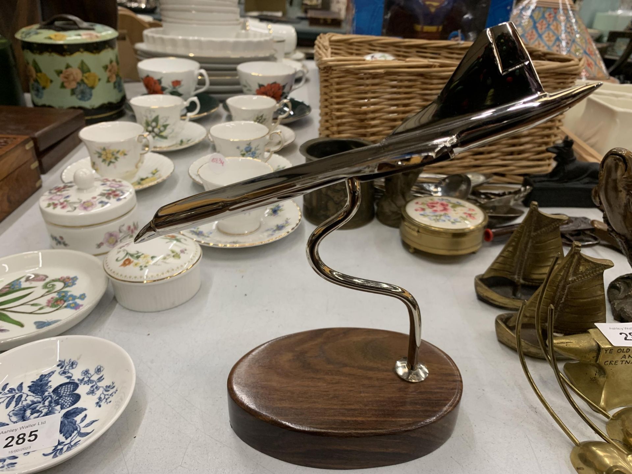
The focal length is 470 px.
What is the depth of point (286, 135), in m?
1.095
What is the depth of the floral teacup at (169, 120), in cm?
99.3
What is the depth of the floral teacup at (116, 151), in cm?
82.4
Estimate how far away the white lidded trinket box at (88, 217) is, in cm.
65.2
